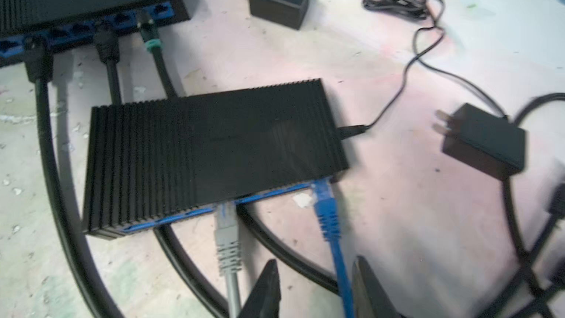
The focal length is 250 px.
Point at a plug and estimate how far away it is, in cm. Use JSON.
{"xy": [485, 140], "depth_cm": 17.9}
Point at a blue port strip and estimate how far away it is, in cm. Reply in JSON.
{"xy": [141, 226], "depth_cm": 13.6}
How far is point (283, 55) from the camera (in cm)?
22.3
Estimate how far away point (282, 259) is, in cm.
15.1
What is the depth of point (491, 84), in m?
0.240
